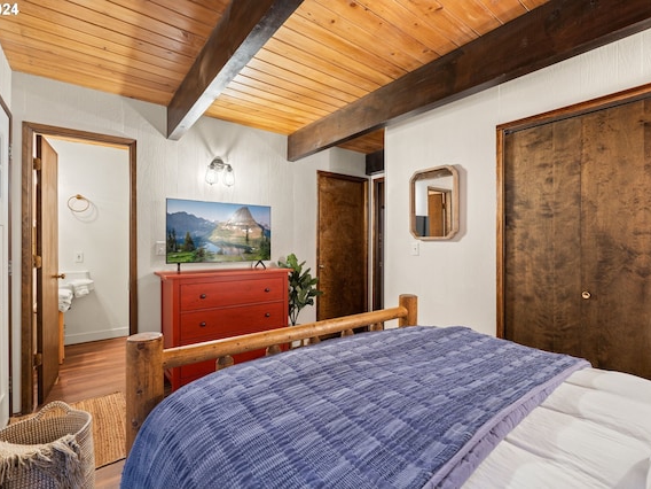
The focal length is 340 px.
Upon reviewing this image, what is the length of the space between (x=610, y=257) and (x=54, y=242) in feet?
13.9

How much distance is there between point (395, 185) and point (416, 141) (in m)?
0.43

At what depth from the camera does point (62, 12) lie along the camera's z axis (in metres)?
1.85

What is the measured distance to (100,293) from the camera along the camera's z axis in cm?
433

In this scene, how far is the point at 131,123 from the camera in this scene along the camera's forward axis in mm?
2952

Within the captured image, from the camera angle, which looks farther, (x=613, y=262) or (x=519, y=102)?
(x=519, y=102)

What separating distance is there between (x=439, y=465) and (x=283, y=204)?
3.32m

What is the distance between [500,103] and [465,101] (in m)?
0.28

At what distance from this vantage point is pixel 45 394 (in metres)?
2.65

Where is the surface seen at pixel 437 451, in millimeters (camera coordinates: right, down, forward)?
(260, 480, 776)

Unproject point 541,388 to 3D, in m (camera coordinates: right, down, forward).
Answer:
(0.71, 0.47, 1.09)

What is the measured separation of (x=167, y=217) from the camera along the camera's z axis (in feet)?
10.3

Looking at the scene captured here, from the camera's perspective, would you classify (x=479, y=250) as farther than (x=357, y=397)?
Yes

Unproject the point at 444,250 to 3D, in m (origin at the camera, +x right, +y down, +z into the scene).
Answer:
(0.98, 0.05, 2.75)

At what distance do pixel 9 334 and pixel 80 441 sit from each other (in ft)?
4.45

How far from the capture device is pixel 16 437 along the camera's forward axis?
1.64 meters

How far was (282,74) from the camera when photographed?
2491 mm

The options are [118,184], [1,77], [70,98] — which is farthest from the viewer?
[118,184]

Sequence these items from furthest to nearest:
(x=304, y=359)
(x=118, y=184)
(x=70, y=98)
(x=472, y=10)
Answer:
(x=118, y=184) → (x=70, y=98) → (x=472, y=10) → (x=304, y=359)

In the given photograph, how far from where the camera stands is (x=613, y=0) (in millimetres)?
1462

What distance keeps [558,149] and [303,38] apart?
177 cm

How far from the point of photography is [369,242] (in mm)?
4639
